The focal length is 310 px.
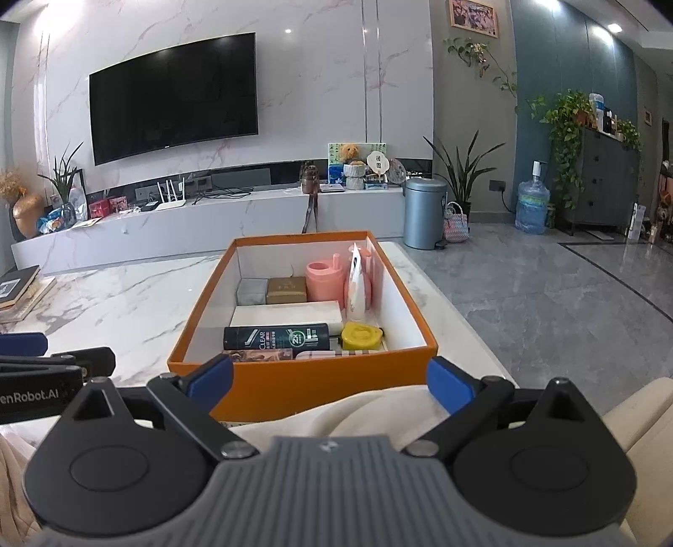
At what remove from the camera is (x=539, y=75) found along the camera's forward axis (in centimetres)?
169.6

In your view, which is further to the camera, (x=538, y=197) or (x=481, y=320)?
(x=538, y=197)

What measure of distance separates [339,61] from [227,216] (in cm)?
119.5

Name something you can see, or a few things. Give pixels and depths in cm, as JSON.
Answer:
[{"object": "white flat box", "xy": [286, 316], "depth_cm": 41.3}, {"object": "brown box", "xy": [286, 290], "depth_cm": 44.9}, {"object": "pink cup", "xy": [321, 279], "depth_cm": 43.8}, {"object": "upright lotion tube", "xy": [356, 290], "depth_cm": 41.8}, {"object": "yellow round tin", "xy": [361, 336], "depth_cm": 38.5}, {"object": "grey box", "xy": [252, 292], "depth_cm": 44.8}]

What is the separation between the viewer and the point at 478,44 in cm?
160.4

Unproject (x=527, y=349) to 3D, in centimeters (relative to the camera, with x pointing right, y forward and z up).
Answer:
(66.6, 91.0, -22.9)

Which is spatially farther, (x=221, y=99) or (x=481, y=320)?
(x=221, y=99)

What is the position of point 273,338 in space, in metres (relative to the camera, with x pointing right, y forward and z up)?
(-0.071, 0.368, -0.066)

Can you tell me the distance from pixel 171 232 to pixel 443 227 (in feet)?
5.356

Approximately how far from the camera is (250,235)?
71.50 inches

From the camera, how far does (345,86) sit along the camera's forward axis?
170.0 cm

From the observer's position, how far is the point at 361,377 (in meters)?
0.236

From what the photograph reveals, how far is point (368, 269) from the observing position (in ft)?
1.524

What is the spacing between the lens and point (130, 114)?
1.488m

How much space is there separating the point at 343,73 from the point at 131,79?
1.371 metres

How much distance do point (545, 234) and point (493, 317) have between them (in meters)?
1.441

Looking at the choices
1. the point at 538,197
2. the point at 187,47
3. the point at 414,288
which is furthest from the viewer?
the point at 538,197

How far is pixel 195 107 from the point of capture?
1556 mm
